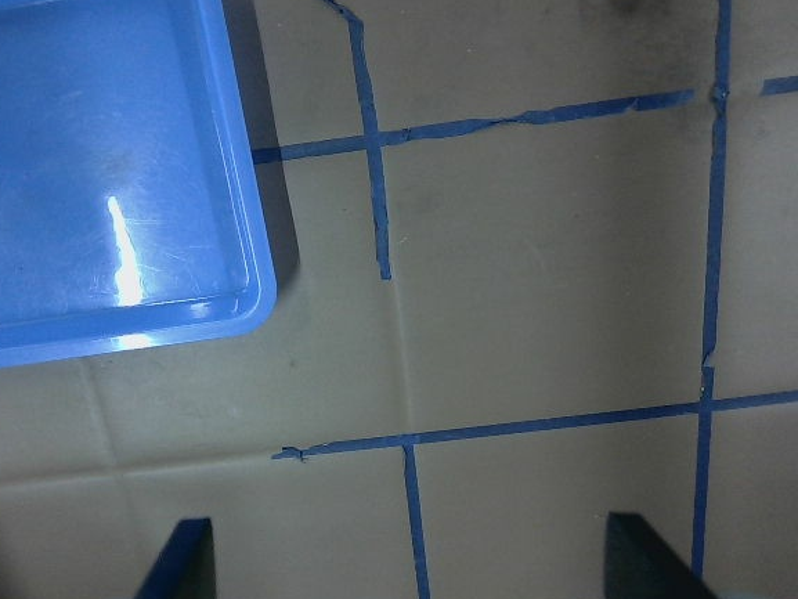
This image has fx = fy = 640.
required vertical end effector shift to the blue tray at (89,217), wrist frame:
Up 81 mm
the blue tray lateral side relative to the gripper:
Left
remaining TCP advance to the blue tray:
319 mm
